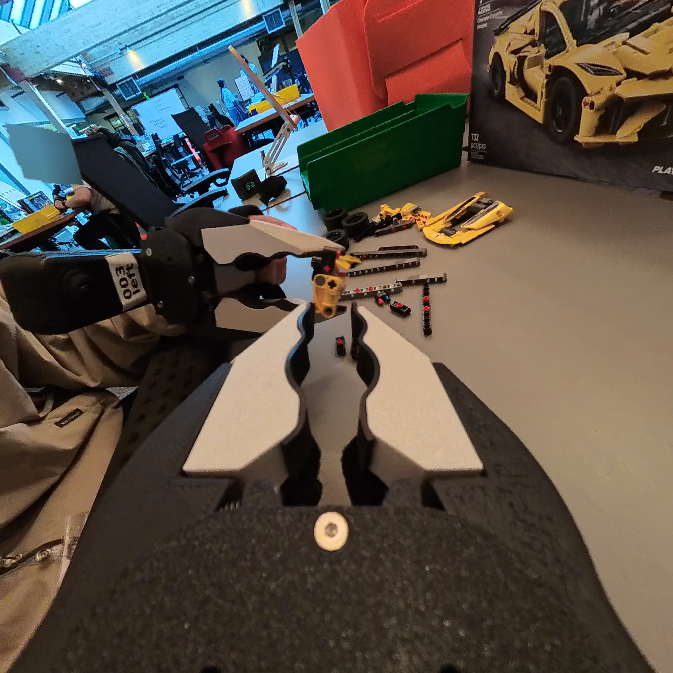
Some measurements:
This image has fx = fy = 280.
What depth would a depth sensor at the camera report for the surface at <229, 667>, in centimeters? Tell me briefly.

The camera depth at the surface at <229, 667> is 3.7 centimeters.

Guess how far the surface at <597, 213> is from the lens. (Unit: centimeters) Use a full sentence.

The surface at <597, 213> appears at a camera distance of 30.9 centimeters.

For this photo, is the surface at <602, 126> or the surface at <657, 430> closer to the camera? Use a full sentence.

Of the surface at <657, 430> and the surface at <602, 126>, the one nearer the lens is the surface at <657, 430>.

what is distance of the surface at <660, 445> to the camera
(Unit: centimeters) Use a full sentence.

Along the camera's viewing axis, the surface at <660, 445> is 15.6 centimeters out.

What's the 3D distance the surface at <229, 667> to the surface at <660, 445>, in centimeters? Use a full sentence.

The Euclidean distance from the surface at <229, 667> to the surface at <660, 445> measures 22.8 centimeters.

What distance separates the surface at <60, 299> from the camera, in centimeters? Use a full sentence.

The image puts the surface at <60, 299> at a depth of 15.4 centimeters.

Could you estimate how far the surface at <634, 531> is from the camera, in centimeters? Use a full sentence.

The surface at <634, 531> has a depth from the camera of 13.7 centimeters.

